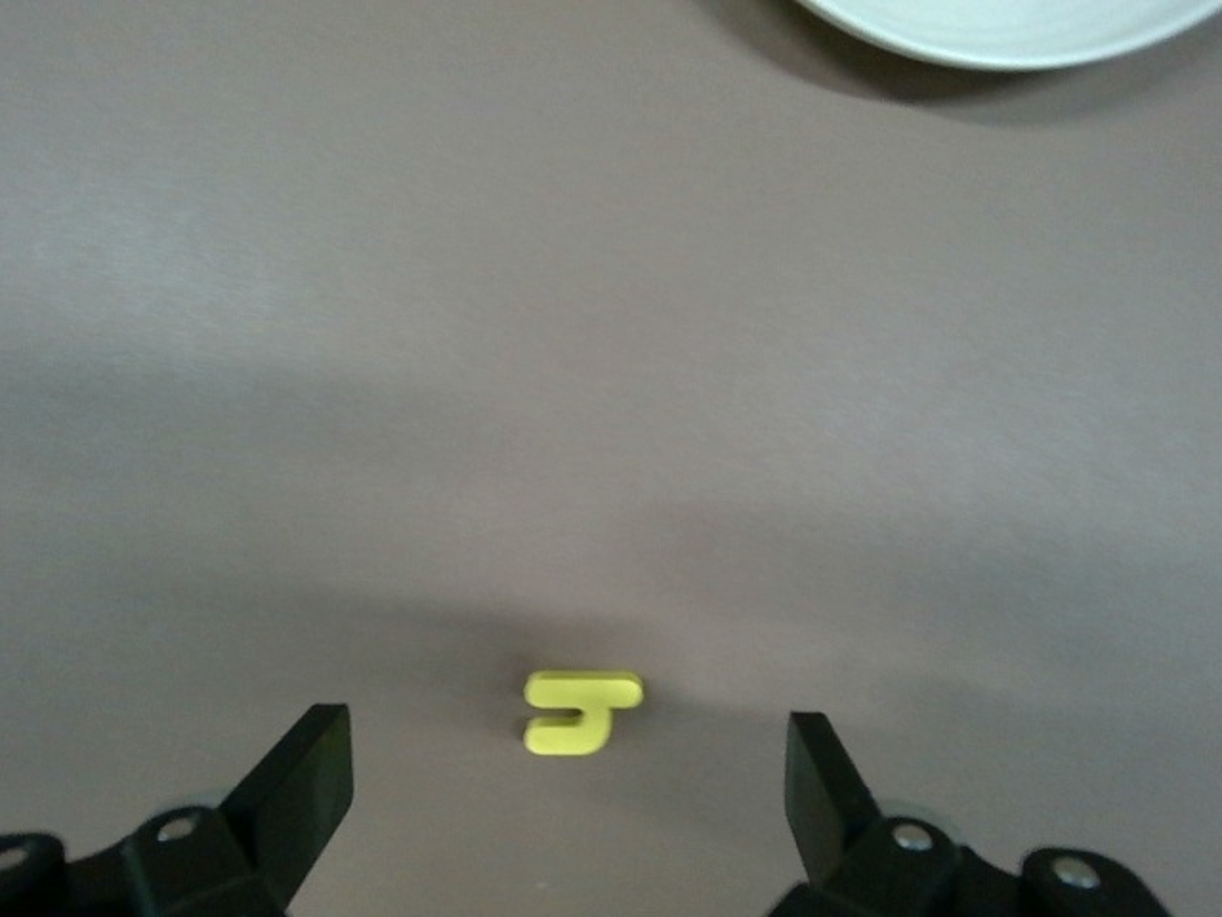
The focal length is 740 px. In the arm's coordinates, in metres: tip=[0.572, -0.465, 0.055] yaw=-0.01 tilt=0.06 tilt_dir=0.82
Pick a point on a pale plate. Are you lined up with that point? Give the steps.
Pale plate: at (961, 33)
Going straight down, the gripper lands at: (575, 663)
Error right in the picture ≈ 0.109 m
Error up in the picture ≈ 0.176 m
Picture right, in the arm's axes = (cos(yaw), sin(yaw)) = (cos(-0.01), sin(-0.01)) = (1.000, -0.010)
Picture up, in the arm's axes = (-sin(yaw), cos(yaw)) = (0.010, 1.000)
Move = error right · picture right + error up · picture up = 0.109 · (1.000, -0.010) + 0.176 · (0.010, 1.000) = (0.111, 0.175) m
New position = tip + move = (0.572, -0.465) + (0.111, 0.175) = (0.683, -0.290) m
Length of the move = √(0.111² + 0.175²) = 0.207 m
Lined up (within 0.02 m)? 0.207 ≥ 0.02, so no
